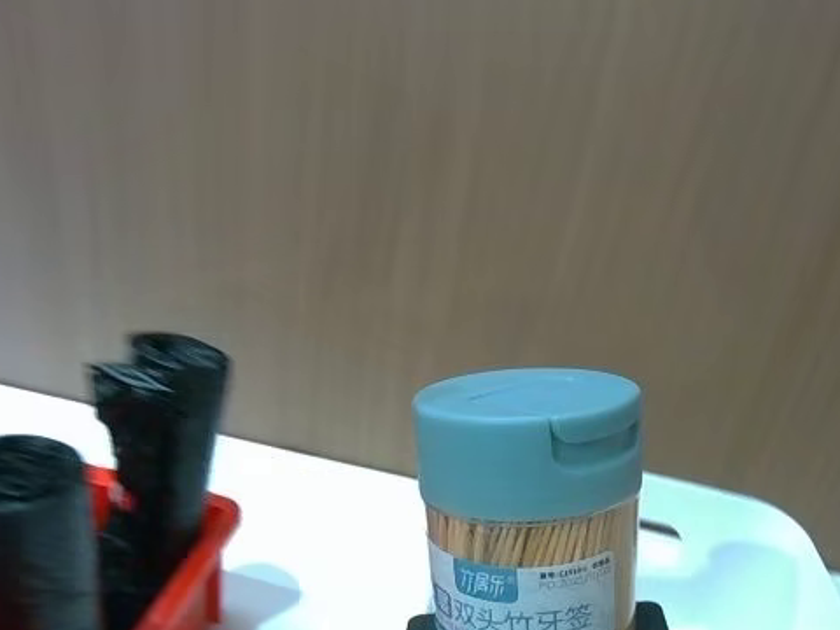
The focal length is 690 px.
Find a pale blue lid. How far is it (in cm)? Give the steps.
Location: (517, 443)
Opposite edges: (418, 448), (638, 441)
Size in pixels = √((638 - 418)² + (448 - 441)²) = 220 px
Actual size ≈ 4.0 cm
Depth = focal length × actual size / size in pixels = 690 × 4.0 / 220 = 12.5 cm
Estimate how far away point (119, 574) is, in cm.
33.0
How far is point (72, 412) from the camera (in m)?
0.532
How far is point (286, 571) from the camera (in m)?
0.435
